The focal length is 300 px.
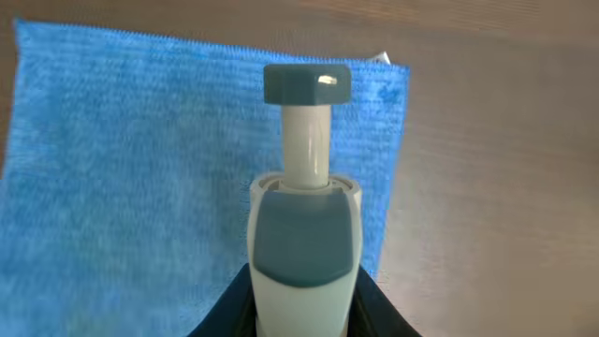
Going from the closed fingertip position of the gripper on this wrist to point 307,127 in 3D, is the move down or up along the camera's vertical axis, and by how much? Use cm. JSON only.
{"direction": "up", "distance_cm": 4.5}

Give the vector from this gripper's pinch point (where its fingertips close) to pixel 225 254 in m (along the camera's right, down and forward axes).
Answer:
(-0.052, 0.029, 0.136)

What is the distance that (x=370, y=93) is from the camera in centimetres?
23.0

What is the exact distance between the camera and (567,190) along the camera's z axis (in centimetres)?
24.3

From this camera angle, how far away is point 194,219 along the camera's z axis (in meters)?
0.231

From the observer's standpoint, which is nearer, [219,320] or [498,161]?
[219,320]

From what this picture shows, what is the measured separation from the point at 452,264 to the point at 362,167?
0.108 meters

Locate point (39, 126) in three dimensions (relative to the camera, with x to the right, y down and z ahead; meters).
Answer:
(-0.191, -0.032, 0.227)

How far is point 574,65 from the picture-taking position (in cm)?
24.0

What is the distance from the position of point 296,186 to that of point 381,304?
33 millimetres

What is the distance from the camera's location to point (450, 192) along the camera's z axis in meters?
0.240

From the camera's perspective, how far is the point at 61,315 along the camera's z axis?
0.752ft

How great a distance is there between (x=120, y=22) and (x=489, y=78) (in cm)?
29.0

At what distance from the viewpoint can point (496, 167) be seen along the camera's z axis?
0.790ft

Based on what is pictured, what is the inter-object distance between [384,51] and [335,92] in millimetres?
192

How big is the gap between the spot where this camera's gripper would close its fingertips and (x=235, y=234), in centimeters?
14.4

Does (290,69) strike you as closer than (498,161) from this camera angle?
Yes

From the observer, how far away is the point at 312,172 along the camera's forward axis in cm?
7.4

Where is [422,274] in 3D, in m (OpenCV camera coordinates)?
(0.104, 0.084, 0.241)

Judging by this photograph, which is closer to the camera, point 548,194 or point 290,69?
point 290,69

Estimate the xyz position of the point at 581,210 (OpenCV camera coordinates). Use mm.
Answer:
(234, 33, 244)

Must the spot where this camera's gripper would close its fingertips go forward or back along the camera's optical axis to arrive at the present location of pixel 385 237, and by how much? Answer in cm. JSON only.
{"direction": "forward", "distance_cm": 14.3}

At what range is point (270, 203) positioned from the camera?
0.073m

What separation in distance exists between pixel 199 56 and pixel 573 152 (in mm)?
305

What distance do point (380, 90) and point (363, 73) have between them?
1.8 centimetres
